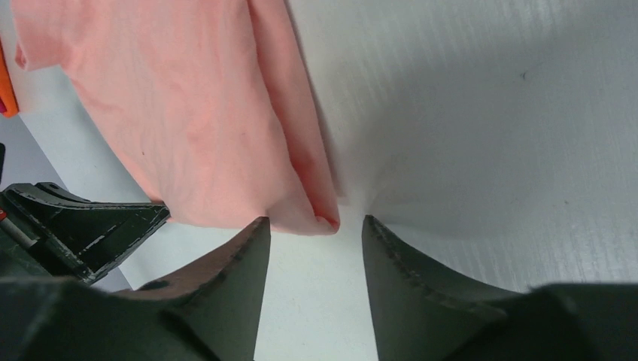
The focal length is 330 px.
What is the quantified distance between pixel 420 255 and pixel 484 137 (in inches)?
1.75

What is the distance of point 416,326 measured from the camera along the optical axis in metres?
0.066

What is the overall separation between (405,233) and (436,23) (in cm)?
8.5

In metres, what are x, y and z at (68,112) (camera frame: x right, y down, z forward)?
(-0.281, -0.072, 0.370)

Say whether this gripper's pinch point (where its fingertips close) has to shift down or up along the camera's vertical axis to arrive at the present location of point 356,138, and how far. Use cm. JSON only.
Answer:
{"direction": "up", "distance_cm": 3.4}

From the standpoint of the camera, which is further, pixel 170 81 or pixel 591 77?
pixel 170 81

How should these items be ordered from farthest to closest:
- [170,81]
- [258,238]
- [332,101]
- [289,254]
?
[289,254]
[170,81]
[332,101]
[258,238]

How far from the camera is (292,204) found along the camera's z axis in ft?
0.523

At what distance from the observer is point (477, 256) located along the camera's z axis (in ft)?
0.417

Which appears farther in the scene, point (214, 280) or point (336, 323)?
point (336, 323)

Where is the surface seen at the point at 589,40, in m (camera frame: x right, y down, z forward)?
(0.068, -0.033, 0.080)

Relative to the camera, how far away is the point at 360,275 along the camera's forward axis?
0.179 metres

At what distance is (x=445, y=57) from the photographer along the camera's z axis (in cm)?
10.2

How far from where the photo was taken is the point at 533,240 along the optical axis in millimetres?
110

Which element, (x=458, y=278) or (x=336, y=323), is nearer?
(x=458, y=278)

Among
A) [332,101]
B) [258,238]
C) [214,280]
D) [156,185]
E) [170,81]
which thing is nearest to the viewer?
[214,280]

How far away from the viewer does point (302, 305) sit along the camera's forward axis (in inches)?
9.26

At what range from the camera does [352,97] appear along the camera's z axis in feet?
0.427

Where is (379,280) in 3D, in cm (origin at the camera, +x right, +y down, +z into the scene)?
(2.1, 3.4, 10.5)

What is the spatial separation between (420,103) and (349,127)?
33 millimetres

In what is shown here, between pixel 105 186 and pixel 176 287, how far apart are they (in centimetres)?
42.2

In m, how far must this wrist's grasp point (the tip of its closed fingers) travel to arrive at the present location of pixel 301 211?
0.011

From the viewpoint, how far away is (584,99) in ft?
0.281

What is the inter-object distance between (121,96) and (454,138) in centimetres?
23.3

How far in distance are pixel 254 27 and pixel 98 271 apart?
10.14 inches

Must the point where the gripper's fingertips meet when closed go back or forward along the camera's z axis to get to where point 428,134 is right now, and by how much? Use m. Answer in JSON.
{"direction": "back", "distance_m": 0.032}

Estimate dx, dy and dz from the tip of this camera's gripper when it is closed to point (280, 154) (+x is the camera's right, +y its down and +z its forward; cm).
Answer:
(-1.5, -2.8, 0.3)
